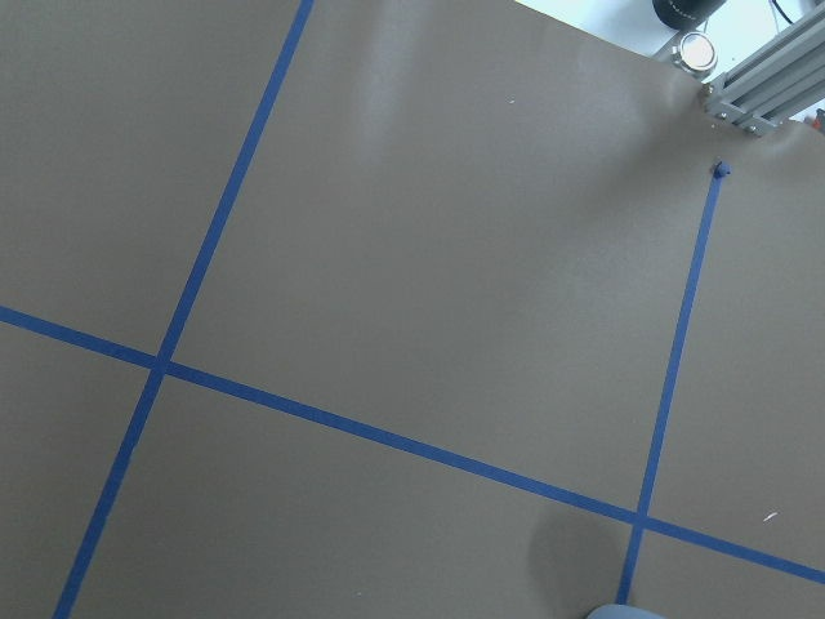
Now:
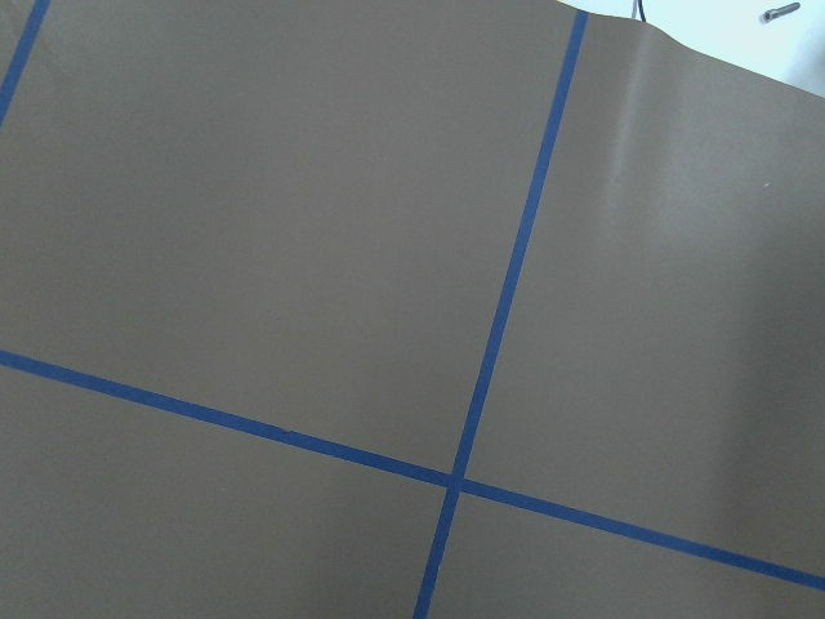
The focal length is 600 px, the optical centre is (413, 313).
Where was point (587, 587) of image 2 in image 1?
[295, 479]
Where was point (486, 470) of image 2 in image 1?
[194, 355]
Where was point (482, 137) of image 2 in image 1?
[221, 29]
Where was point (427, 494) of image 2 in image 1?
[129, 374]
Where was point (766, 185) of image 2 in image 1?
[510, 100]
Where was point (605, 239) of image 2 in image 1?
[341, 137]
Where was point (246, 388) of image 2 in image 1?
out of view
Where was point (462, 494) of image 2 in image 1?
[166, 377]
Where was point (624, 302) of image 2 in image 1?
[357, 199]
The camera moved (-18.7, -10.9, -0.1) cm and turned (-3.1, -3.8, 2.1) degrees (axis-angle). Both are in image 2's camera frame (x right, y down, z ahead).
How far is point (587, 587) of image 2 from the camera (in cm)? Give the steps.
Match in image 1: (295, 479)
Lens distortion: small
Without the rotation = (295, 479) rotated by (3.1, 3.8, -2.1) degrees = (343, 446)
Shift in x = 343 − 587 = -244 px
Pixels from centre = 343 − 413 = -70 px
Depth = (focal length × move right − pixels from centre × move ahead) ÷ shift = (600 × (-18.7) − (-70) × (-0.1)) ÷ (-244) = (-11220 − 7) ÷ (-244) = -11227 ÷ (-244) = 46.0 cm
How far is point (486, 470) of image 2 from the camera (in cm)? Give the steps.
Match in image 1: (194, 355)
Lens distortion: small
Without the rotation = (194, 355) rotated by (3.1, 3.8, -2.1) degrees = (240, 329)
Shift in x = 240 − 486 = -246 px
Pixels from centre = 240 − 413 = -173 px
Depth = (focal length × move right − pixels from centre × move ahead) ÷ shift = (600 × (-18.7) − (-173) × (-0.1)) ÷ (-246) = (-11220 − 17.3) ÷ (-246) = -11237.3 ÷ (-246) = 45.7 cm
